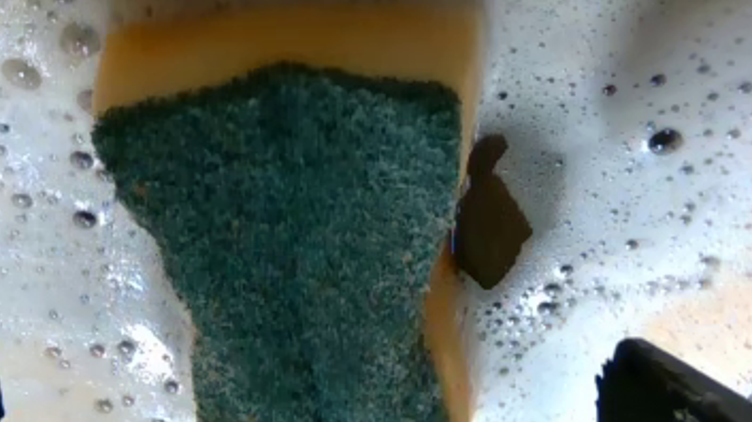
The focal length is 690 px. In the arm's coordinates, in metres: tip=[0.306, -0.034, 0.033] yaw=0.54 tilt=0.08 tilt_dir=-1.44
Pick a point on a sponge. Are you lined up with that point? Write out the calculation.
Sponge: at (284, 224)
Where the gripper would land: (293, 329)
Gap right in the picture: about -0.002 m
Gap up in the picture: about 0.019 m
Picture right, in the arm's axes = (cos(yaw), sin(yaw)) = (cos(0.54), sin(0.54)) = (0.858, 0.514)
Picture up, in the arm's axes = (-sin(yaw), cos(yaw)) = (-0.514, 0.858)
Move = gap right * picture right + gap up * picture up = -0.002 * (0.858, 0.514) + 0.019 * (-0.514, 0.858) = (-0.011, 0.015) m
New position = tip + move = (0.306, -0.034) + (-0.011, 0.015) = (0.295, -0.019) m
Length of the move = sqrt((-0.011)^2 + 0.015^2) = 0.019 m
Lined up (within 0.02 m)? 0.019 < 0.02, so yes
